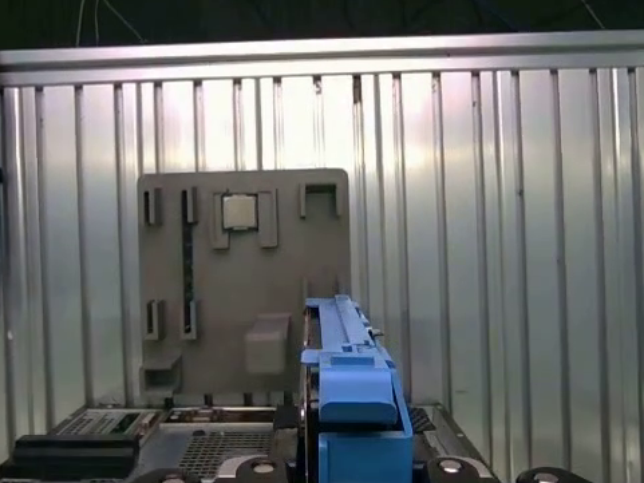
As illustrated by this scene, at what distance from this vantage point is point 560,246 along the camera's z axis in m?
0.54

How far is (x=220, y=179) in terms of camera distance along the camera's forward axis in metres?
0.52

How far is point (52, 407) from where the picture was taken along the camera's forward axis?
0.53m

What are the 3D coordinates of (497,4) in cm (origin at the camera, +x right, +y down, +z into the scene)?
(45.7, -61.8, 136.8)

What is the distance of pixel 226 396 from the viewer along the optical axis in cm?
52.8

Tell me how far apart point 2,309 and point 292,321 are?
0.962 ft

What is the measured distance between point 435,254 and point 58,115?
1.328 feet

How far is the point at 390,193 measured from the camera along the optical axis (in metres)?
0.54

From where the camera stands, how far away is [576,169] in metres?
0.54

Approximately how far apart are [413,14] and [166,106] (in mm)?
1025

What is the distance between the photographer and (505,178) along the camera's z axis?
0.54 m

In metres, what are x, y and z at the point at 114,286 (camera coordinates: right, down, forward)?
(-0.208, 0.045, 0.530)

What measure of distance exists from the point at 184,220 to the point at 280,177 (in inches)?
4.00

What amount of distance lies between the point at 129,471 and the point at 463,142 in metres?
0.42

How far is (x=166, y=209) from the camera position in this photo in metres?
0.52

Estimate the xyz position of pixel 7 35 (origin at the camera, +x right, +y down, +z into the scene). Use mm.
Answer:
(-818, -536, 1340)

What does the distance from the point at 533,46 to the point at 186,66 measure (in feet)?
1.15

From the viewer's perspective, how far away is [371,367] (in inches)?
5.27
